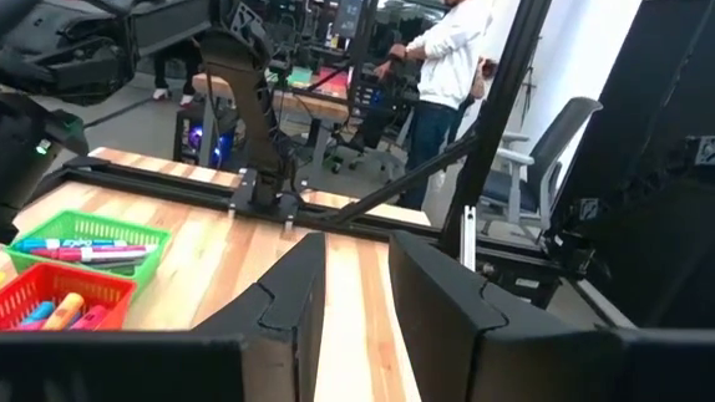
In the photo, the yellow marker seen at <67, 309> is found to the left of the gripper.
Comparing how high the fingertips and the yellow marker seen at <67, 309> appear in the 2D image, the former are higher.
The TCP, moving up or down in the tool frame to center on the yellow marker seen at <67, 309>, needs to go 0.208 metres down.
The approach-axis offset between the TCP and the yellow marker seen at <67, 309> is 0.244 metres.
